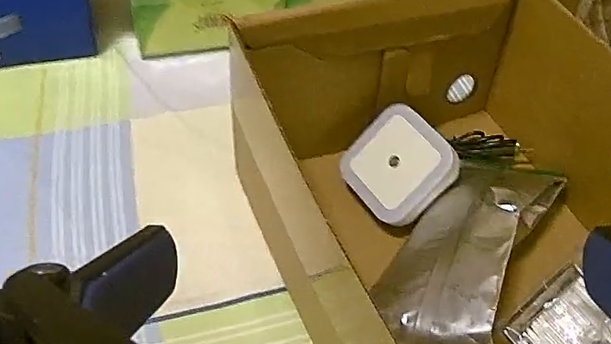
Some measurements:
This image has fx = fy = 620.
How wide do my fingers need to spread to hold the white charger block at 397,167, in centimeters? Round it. The white charger block at 397,167: about 7 cm.
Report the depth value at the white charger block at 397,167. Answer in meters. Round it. Somewhere near 0.39 m.
